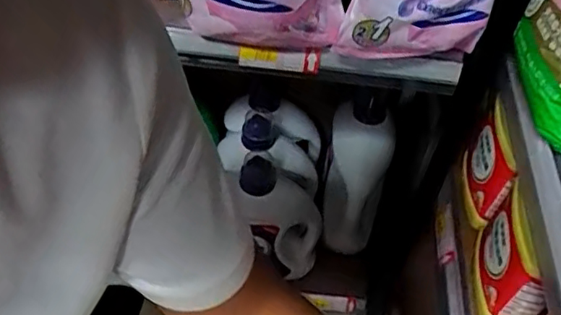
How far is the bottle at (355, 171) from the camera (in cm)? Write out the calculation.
Endpoints: (371, 88), (348, 255)
Real span ≈ 32.1 cm
Span in the image = √((371 - 348)² + (255 - 88)²) = 169 px
Focal length ≈ 570 px
Distance = focal length × real span / span in the image = 570 × 32.1 / 169 = 108.3 cm
